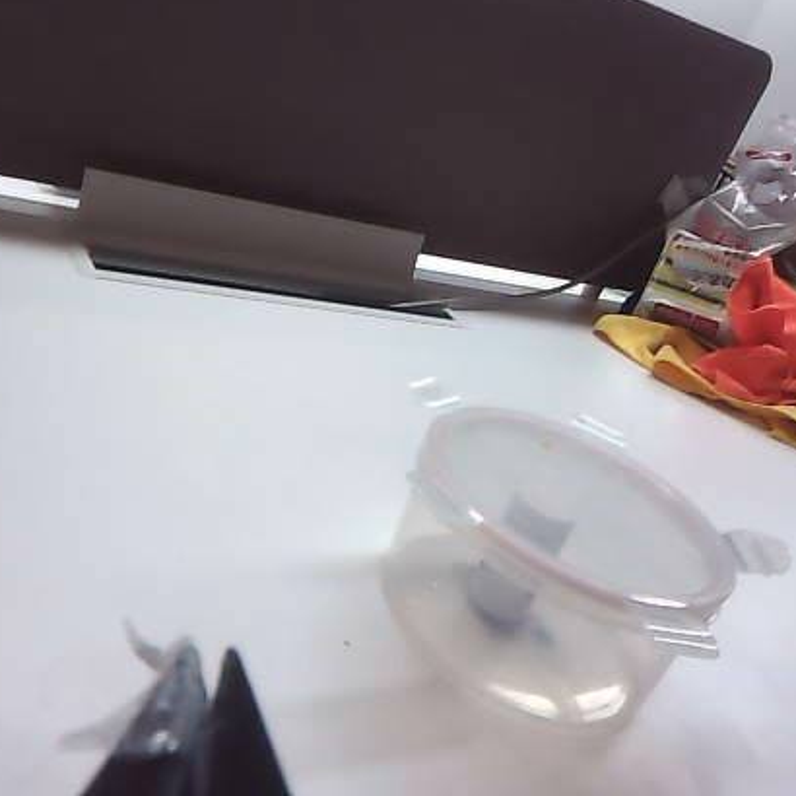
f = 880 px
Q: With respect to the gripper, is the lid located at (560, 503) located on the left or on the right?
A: right
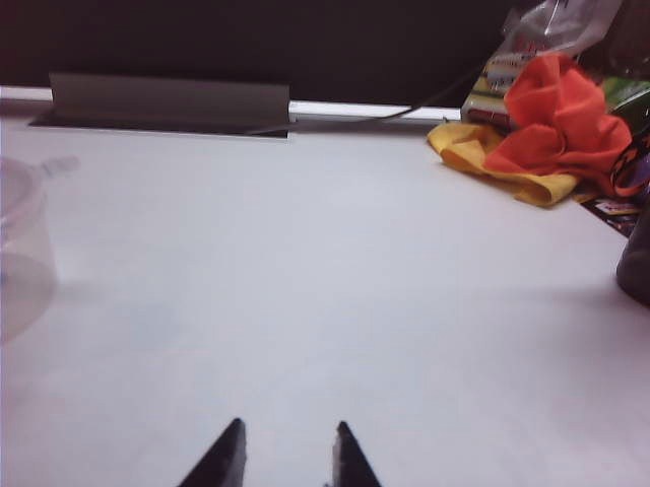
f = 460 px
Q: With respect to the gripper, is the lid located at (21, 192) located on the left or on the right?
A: left
